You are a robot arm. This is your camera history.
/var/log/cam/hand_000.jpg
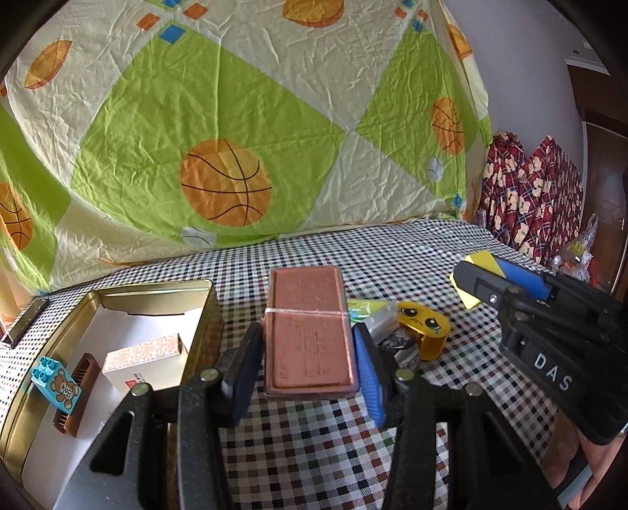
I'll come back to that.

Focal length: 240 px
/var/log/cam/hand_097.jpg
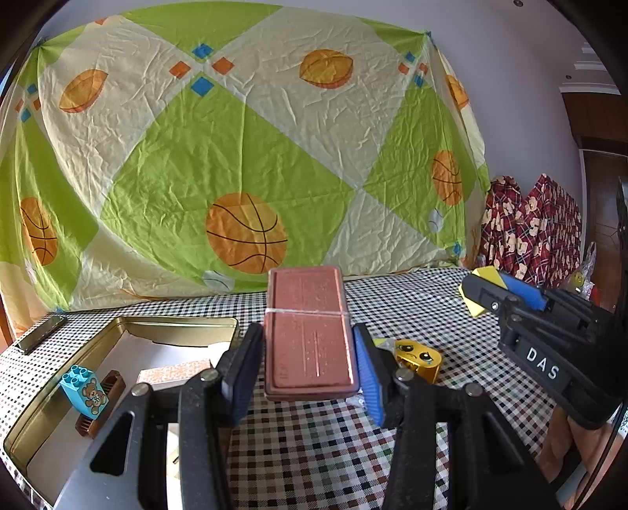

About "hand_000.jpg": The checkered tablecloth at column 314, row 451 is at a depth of 12.9 cm.
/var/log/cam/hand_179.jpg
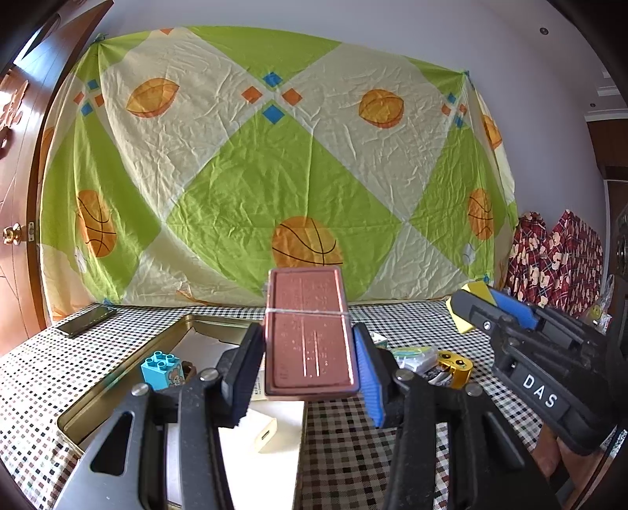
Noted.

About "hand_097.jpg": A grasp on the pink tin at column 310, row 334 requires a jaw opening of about 4.2 cm.
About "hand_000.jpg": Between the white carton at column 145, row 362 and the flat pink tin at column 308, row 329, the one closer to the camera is the flat pink tin.
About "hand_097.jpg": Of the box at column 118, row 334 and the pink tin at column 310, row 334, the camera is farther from the box.
